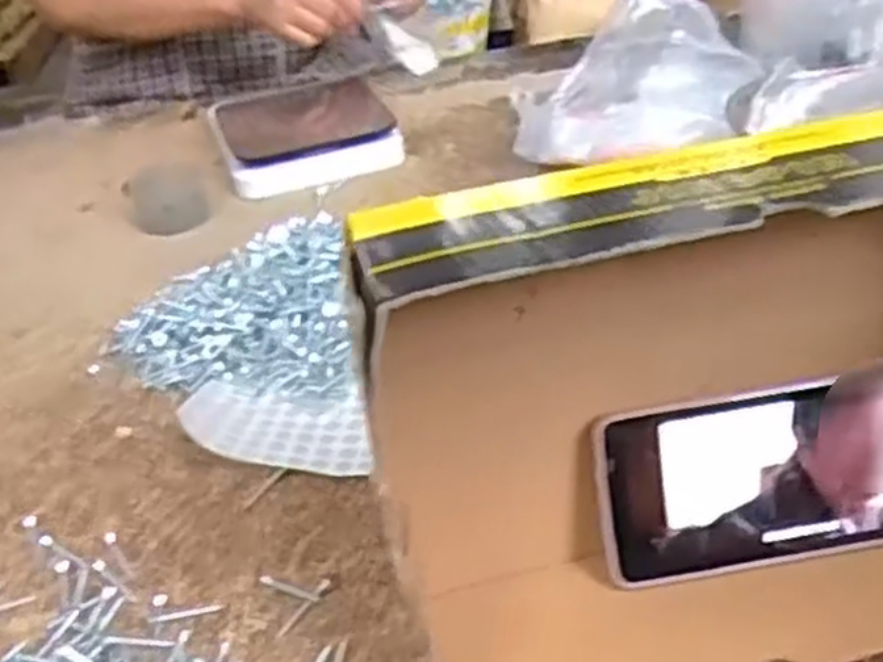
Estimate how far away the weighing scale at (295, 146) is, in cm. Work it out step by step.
Endpoints: (222, 156), (395, 118)
Physical size ≈ 16.0 cm
Apparent size = sqrt((395 - 222)^2 + (156 - 118)^2) = 177 px
Focal length ≈ 1010 px
Distance = focal length * physical size / apparent size = 1010 * 16.0 / 177 = 91.3 cm
